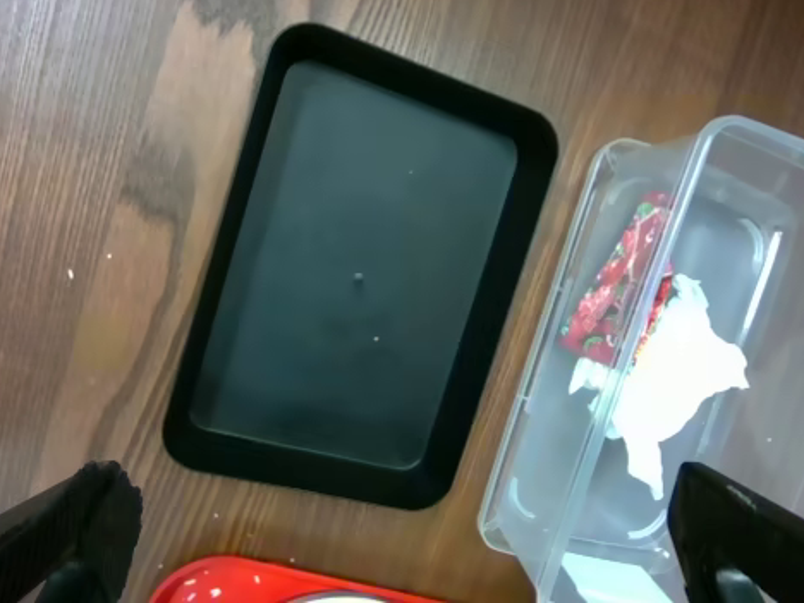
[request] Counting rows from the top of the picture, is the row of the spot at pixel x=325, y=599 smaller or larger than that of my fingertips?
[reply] larger
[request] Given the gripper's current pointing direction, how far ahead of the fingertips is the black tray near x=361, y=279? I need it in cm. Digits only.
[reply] 27.0
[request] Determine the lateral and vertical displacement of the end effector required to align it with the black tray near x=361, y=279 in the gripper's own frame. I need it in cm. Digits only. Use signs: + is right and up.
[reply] (-3.0, -8.4)
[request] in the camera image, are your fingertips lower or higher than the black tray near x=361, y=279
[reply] lower
